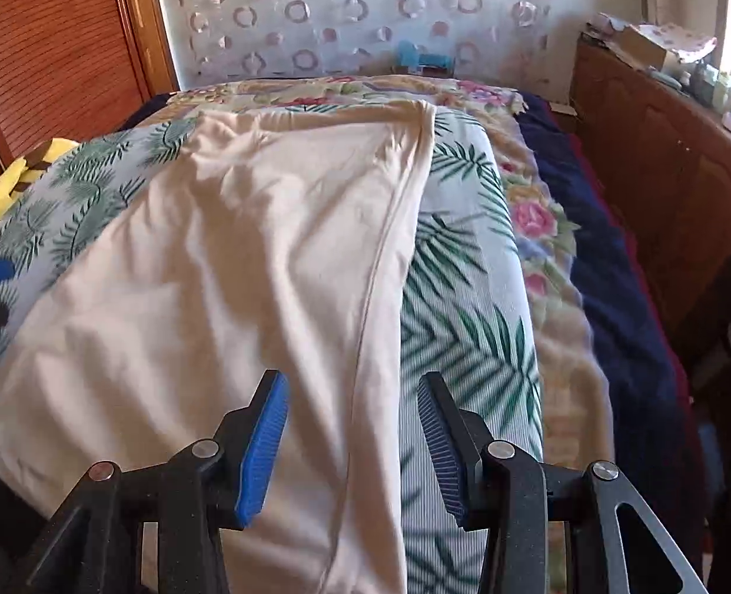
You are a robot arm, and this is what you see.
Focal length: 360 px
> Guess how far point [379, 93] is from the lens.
around 1.040 m
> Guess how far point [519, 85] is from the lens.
around 1.643 m
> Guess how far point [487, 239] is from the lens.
around 0.217 m
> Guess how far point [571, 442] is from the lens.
around 0.380 m
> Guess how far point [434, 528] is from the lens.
around 0.119 m
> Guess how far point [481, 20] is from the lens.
around 1.410 m
